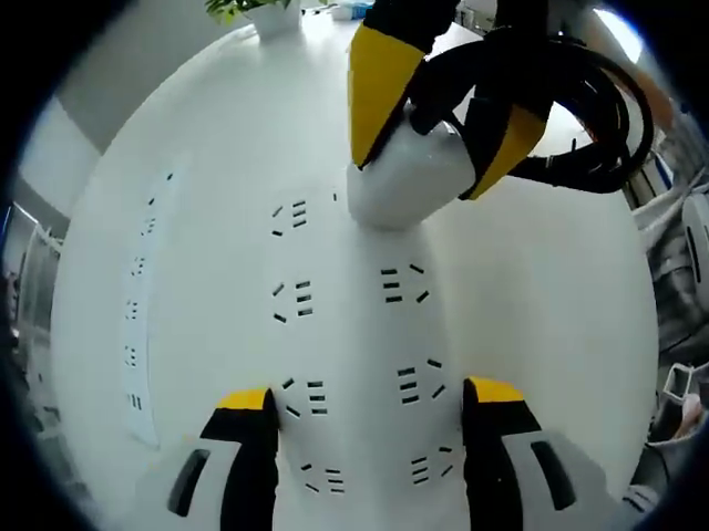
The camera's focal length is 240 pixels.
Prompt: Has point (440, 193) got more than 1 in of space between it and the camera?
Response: Yes.

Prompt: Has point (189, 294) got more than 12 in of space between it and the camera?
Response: No.

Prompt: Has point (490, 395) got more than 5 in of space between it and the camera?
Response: No.

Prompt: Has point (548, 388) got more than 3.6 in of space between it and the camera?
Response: Yes.

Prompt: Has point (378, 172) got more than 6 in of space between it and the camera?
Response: No.

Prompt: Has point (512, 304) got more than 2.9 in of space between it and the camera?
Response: Yes.

